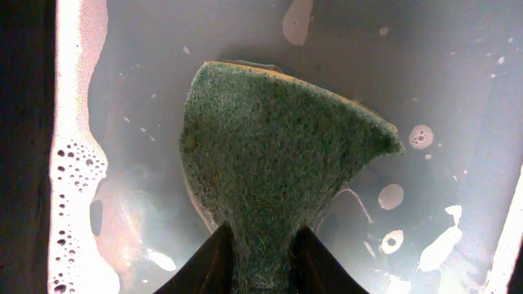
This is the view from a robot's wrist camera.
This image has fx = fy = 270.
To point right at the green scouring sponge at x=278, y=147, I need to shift 0.5 cm to the right and 3.8 cm up.
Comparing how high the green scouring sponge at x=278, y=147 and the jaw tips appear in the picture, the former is higher.
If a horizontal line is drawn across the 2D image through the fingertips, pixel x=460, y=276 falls below it.
